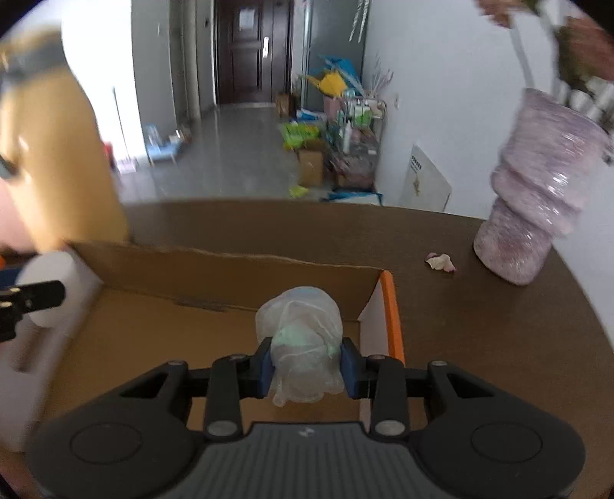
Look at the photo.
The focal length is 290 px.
Prompt: Point x=531, y=246 — depth? In cm, please.
Response: 26.2 centimetres.

Prompt: Give me the range from the camera to point x=184, y=321. In cm, please.
Response: 25.1 centimetres.

Prompt: What's the camera's distance to point x=232, y=390? In cm, please.
Response: 7.3 centimetres.

Prompt: Of point x=190, y=91 and point x=445, y=197, which lies nearer to the camera?
Response: Point x=445, y=197.

Prompt: Distance, point x=190, y=91 to point x=265, y=410? In cm, please.
Response: 392.3 centimetres.

